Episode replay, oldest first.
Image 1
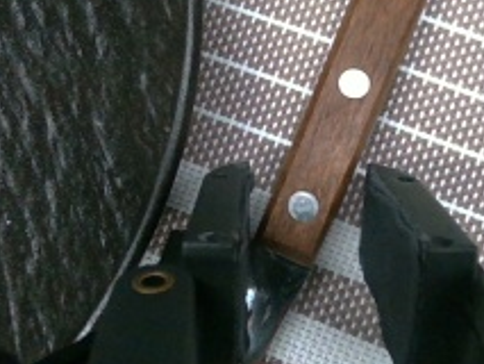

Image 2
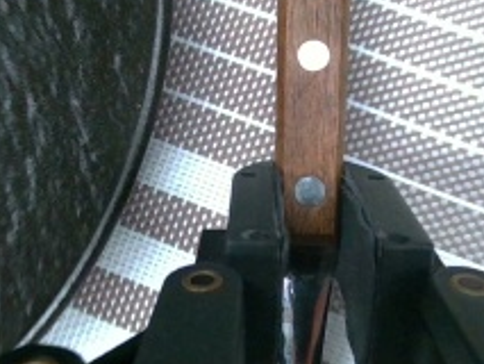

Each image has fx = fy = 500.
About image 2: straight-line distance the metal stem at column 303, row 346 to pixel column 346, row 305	1.3 centimetres
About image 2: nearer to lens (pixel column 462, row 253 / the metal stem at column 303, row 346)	the metal stem at column 303, row 346
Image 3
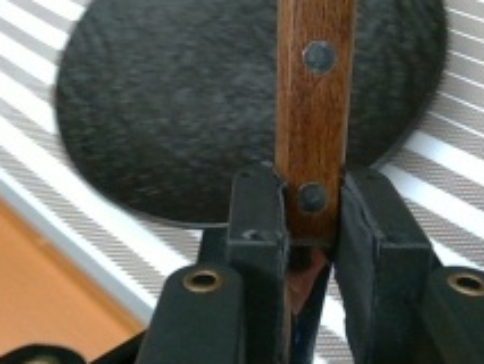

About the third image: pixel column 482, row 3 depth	25.7 centimetres
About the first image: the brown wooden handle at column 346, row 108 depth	8.5 centimetres
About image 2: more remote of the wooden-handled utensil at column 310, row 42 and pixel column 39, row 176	pixel column 39, row 176
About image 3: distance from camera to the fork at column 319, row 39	7.8 centimetres
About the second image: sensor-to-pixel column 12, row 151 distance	10.7 centimetres
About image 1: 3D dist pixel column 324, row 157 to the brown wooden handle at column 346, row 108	1.0 centimetres
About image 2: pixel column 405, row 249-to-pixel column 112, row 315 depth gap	5.0 centimetres
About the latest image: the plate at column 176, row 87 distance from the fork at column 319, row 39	20.0 centimetres
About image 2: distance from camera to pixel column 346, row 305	8.4 centimetres
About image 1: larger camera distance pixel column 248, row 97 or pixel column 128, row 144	pixel column 248, row 97
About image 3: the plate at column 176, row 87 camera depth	27.0 centimetres
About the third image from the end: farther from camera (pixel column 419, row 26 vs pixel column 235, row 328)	pixel column 419, row 26
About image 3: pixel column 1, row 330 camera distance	23.6 centimetres
